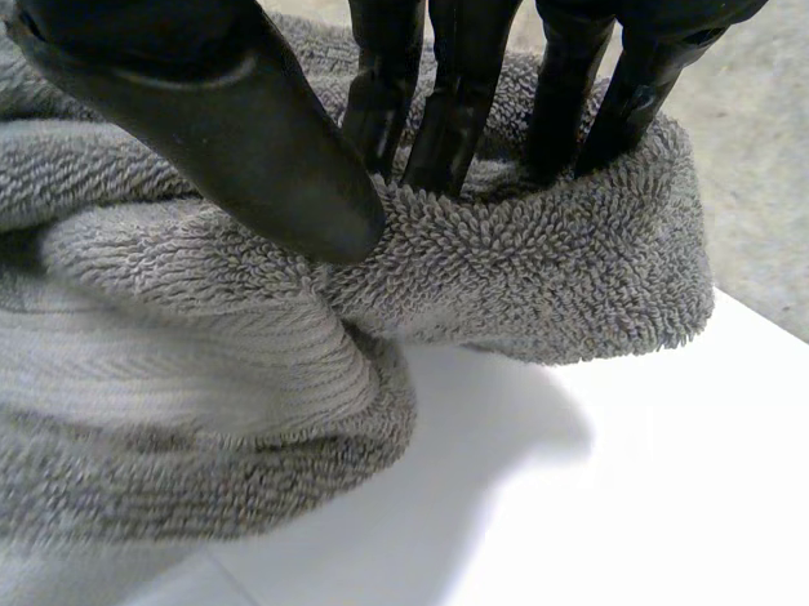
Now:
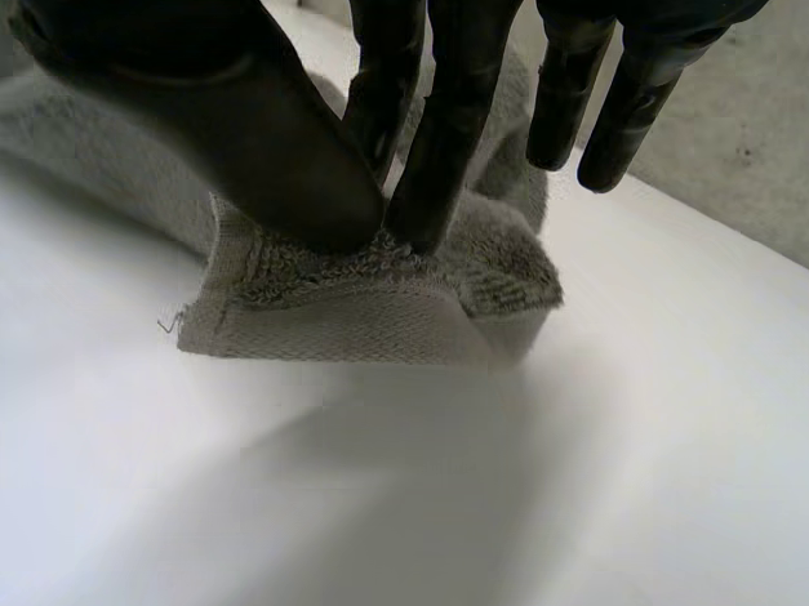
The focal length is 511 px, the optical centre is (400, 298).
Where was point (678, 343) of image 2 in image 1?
[586, 383]
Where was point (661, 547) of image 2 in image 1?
out of view
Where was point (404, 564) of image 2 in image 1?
out of view
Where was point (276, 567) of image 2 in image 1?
out of view
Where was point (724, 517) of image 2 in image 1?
out of view
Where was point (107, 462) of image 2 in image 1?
out of view
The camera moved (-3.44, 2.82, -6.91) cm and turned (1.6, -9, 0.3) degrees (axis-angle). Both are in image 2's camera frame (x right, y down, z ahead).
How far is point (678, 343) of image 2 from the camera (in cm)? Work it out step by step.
Match in image 1: (586, 383)
Lens distortion: small
Corrected for the turn = (586, 383) rotated by (-1.6, 9, -0.3) degrees = (685, 403)
Parallax in y = 403 - 343 = 60 px
Pixels from centre = 403 - 298 = 105 px
Depth = (focal length * move down - pixels from centre * move ahead) / parallax = (511 * 2.82 - 105 * (-6.91)) / 60 = (1441.02 - (-725.55)) / 60 = 2166.57 / 60 = 36.1 cm
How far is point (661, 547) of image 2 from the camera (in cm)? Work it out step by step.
Match in image 1: out of view, so can't triangulate
Depth by eye: about 24.2 cm
